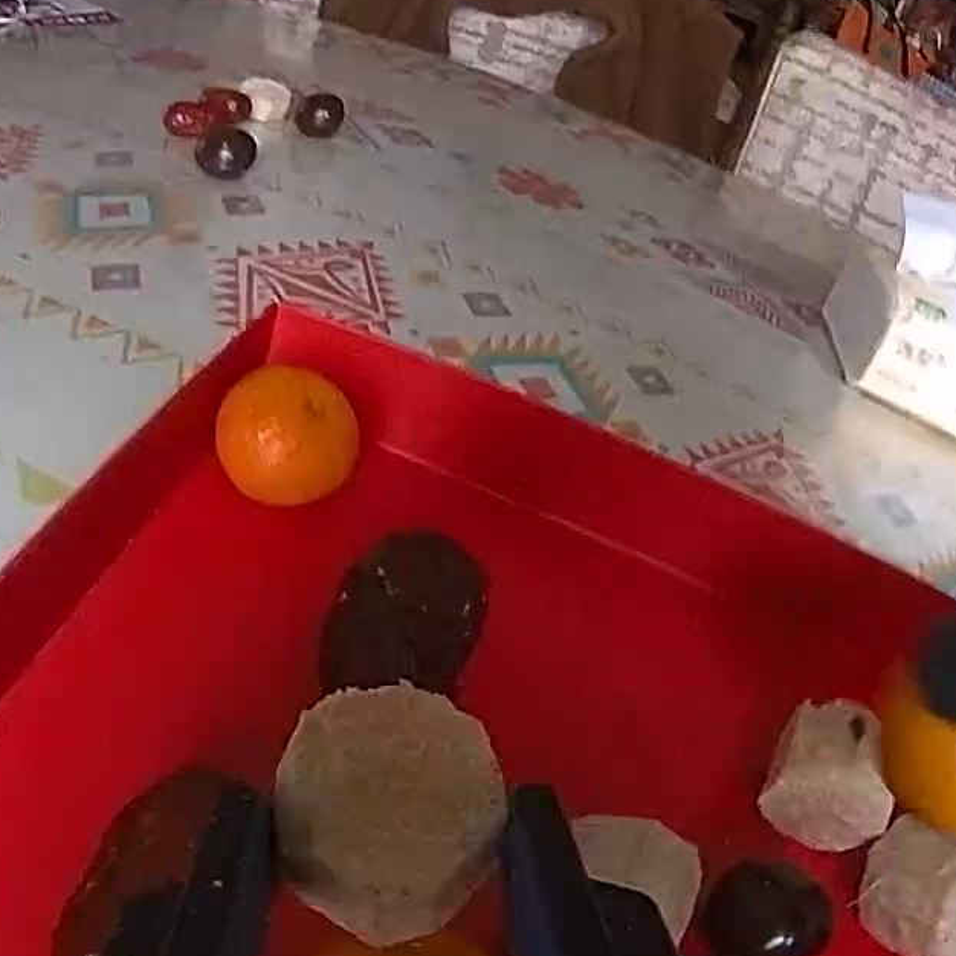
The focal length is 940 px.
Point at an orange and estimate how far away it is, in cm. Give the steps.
Pixel: (286, 429)
Endpoints: (254, 371), (318, 498)
Size in the image = sqrt((318 - 254)**2 + (498 - 371)**2) = 142 px
Physical size ~ 3.6 cm
Distance = focal length * physical size / size in the image = 940 * 3.6 / 142 = 23.8 cm
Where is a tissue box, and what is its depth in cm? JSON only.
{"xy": [947, 339], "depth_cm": 37.0}
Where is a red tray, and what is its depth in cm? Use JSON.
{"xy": [660, 616], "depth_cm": 25.1}
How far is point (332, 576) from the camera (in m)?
0.231
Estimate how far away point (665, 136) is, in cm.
81.9
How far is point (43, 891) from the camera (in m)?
0.157
